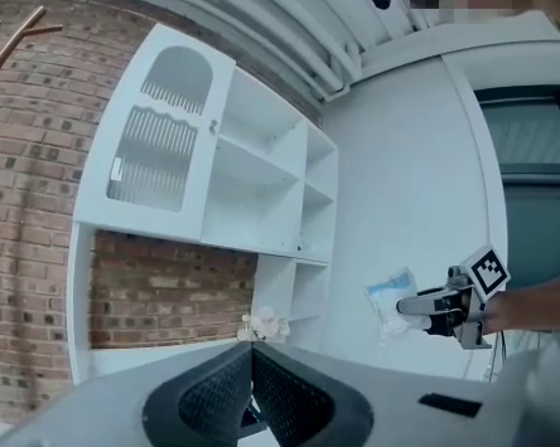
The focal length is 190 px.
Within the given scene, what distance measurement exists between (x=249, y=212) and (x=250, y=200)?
56 millimetres

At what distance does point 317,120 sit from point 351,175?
0.609 metres

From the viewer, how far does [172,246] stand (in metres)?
0.688

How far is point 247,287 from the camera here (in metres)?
0.950

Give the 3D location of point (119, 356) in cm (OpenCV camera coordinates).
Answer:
(-55.7, 46.4, 42.4)

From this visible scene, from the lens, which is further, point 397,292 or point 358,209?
point 358,209

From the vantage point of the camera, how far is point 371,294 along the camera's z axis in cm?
32.4

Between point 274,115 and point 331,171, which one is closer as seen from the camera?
point 274,115

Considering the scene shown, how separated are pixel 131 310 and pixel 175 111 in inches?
27.79

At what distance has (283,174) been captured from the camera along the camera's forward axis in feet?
2.510

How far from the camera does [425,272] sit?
0.924 meters

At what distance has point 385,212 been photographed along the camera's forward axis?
1160 mm

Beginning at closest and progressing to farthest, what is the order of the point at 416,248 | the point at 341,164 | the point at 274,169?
1. the point at 274,169
2. the point at 416,248
3. the point at 341,164

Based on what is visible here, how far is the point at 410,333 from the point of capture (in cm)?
87.7

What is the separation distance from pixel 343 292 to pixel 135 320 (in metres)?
1.189

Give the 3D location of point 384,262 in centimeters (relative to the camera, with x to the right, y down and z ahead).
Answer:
(63.4, 22.1, 109.4)

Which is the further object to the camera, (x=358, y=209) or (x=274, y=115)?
(x=358, y=209)

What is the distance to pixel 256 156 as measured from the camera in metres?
0.644

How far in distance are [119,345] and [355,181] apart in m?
1.617

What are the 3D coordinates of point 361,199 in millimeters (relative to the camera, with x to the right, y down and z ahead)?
(551, -168, 1282)

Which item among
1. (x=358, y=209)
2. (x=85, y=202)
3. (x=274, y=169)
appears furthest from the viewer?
(x=358, y=209)

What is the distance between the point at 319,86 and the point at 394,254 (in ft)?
4.205

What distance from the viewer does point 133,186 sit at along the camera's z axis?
0.357 meters
